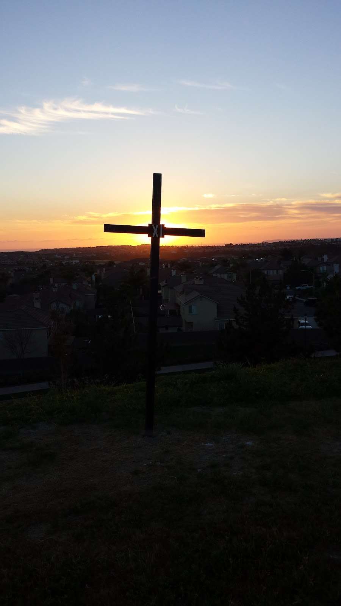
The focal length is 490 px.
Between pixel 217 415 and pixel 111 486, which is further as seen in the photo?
pixel 217 415

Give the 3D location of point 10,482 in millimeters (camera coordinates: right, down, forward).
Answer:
(-1614, 1817, 4945)

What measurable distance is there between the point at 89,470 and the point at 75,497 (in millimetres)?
654

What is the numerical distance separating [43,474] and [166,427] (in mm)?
1912

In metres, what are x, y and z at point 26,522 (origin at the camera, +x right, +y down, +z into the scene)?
(-1.22, 1.86, 4.15)

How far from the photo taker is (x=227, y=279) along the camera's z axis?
6906cm

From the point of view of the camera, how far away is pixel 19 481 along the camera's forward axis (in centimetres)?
497

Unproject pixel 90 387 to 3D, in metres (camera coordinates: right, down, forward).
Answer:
(-1.44, 1.52, 8.77)

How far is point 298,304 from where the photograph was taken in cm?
4650

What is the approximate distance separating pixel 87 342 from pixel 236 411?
18.4 meters

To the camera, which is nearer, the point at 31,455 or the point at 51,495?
the point at 51,495

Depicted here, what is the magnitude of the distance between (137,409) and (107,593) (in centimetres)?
404

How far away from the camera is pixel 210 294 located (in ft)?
133

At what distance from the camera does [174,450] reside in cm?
572

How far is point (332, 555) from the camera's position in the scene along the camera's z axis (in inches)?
139

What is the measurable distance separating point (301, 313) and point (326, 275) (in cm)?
2141

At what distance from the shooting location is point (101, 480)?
4930 millimetres

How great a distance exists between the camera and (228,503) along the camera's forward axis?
4.34 metres

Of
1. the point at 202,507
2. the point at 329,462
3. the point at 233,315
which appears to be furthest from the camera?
the point at 233,315

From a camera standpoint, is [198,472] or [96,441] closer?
[198,472]

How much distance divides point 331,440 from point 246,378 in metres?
2.62

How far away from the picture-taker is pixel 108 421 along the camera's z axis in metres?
6.79

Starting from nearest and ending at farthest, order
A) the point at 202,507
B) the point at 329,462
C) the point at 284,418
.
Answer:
the point at 202,507 → the point at 329,462 → the point at 284,418
